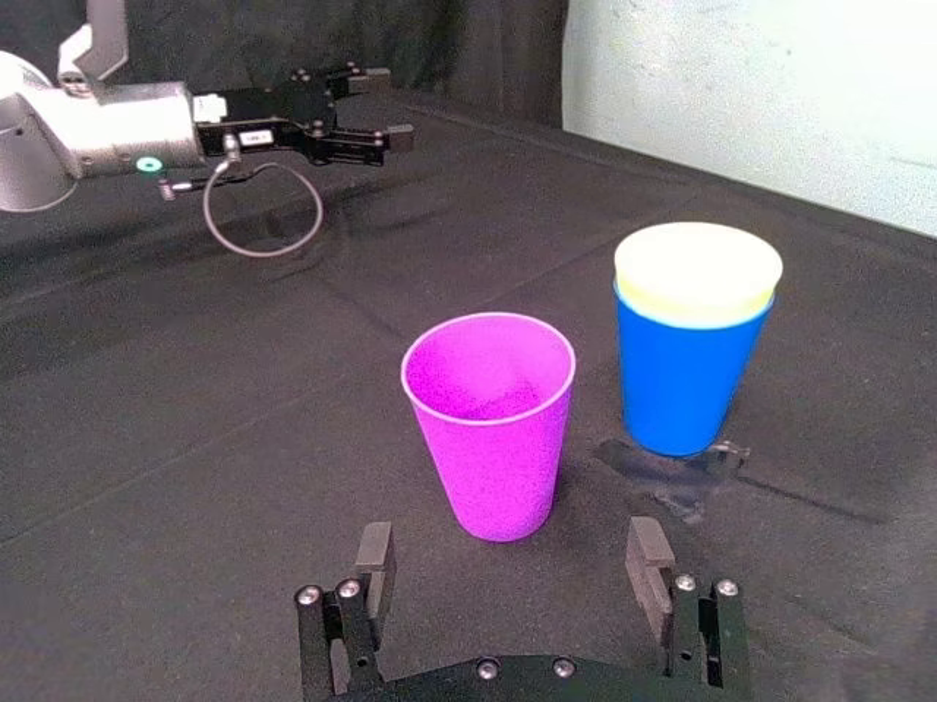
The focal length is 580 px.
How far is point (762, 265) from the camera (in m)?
0.222
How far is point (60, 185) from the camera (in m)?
0.389
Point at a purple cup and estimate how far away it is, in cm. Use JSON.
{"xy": [486, 379], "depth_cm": 25.2}
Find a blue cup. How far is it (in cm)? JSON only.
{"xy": [681, 373], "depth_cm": 23.3}
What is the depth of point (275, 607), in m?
0.230
